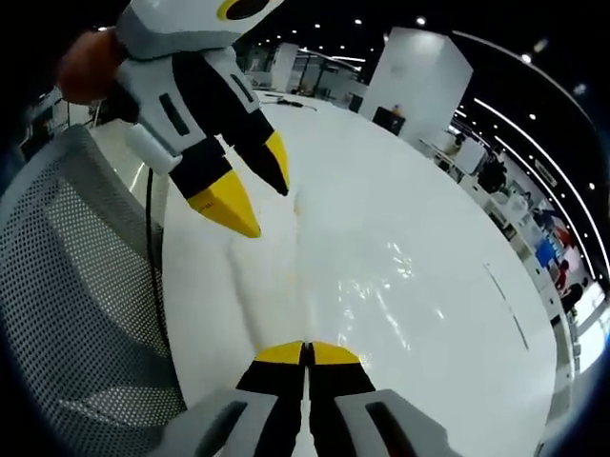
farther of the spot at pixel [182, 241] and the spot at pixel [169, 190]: spot at pixel [169, 190]
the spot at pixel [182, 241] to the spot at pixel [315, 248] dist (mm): 153
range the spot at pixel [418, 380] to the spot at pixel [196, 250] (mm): 270
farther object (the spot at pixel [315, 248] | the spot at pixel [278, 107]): spot at pixel [278, 107]
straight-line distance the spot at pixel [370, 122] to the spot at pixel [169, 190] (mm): 1426
